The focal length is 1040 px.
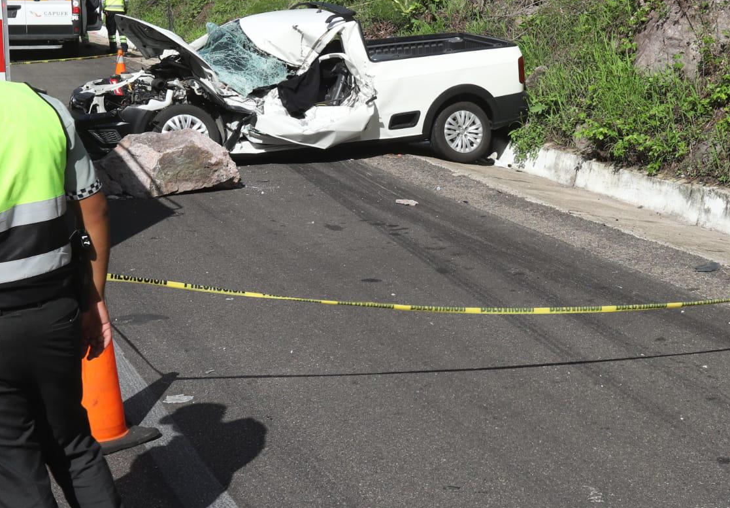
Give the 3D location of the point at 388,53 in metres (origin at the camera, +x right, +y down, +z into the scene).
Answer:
(0.30, -2.52, 13.18)

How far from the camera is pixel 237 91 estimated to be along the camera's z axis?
11592 millimetres

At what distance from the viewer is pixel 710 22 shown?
12.2 metres

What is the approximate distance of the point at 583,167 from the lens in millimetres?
11630

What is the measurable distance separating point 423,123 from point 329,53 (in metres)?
1.37

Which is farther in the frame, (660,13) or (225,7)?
(225,7)

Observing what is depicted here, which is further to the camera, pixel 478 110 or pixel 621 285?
pixel 478 110

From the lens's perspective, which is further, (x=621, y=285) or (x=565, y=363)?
(x=621, y=285)

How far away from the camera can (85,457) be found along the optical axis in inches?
126

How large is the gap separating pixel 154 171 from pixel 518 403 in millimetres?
5945

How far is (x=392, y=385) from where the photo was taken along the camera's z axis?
5.53m

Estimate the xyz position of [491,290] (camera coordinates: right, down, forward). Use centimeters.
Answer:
(90, 26, 736)

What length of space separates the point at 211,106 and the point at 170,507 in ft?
26.5

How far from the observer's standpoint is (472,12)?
16.8 metres

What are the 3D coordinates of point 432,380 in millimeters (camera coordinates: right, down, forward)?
(366, 689, 5605)

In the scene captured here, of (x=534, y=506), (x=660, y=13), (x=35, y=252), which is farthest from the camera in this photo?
(x=660, y=13)

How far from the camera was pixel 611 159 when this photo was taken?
37.5 ft

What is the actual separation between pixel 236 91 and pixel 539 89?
390cm

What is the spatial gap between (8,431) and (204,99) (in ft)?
29.5

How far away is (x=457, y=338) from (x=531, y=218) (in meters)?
3.65

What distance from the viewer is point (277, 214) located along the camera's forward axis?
9.73 m

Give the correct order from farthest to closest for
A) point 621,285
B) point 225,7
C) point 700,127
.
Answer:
point 225,7, point 700,127, point 621,285

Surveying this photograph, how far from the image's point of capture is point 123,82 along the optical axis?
11.9 m
